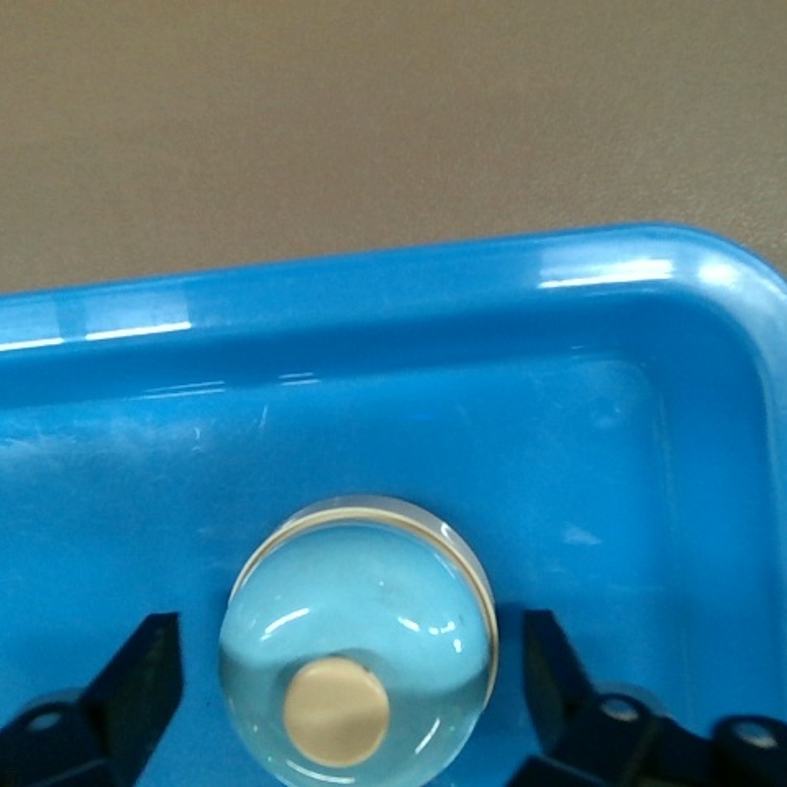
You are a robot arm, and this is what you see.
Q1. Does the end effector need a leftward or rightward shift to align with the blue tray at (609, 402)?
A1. right

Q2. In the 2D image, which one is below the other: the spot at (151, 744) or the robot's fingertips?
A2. the spot at (151, 744)

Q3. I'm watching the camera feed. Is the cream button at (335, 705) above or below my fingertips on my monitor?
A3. below

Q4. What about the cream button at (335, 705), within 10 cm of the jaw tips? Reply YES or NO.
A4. YES

